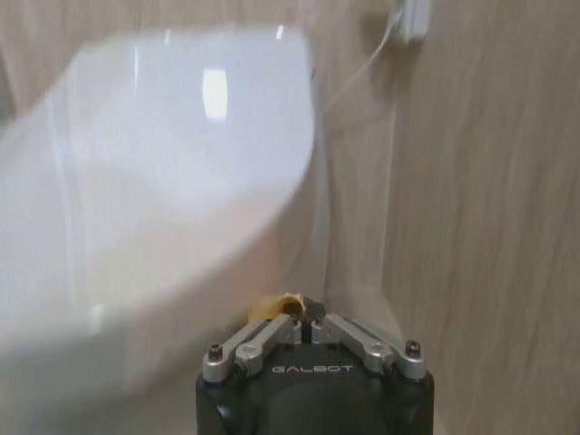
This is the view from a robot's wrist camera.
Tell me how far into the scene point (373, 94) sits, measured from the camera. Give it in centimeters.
Somewhere near 80.1 cm.
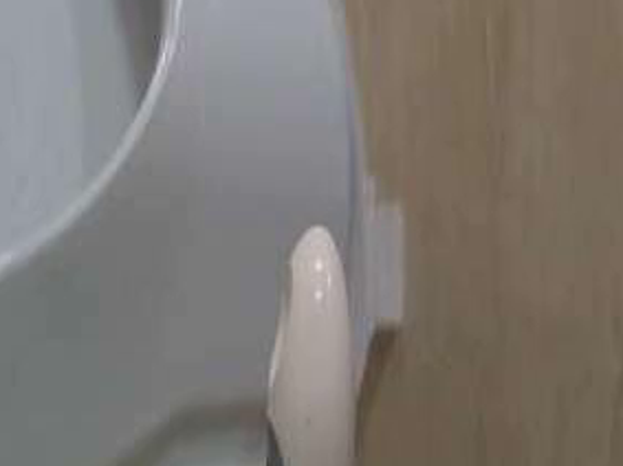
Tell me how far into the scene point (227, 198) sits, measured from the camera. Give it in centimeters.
Somewhere near 28.6 cm.
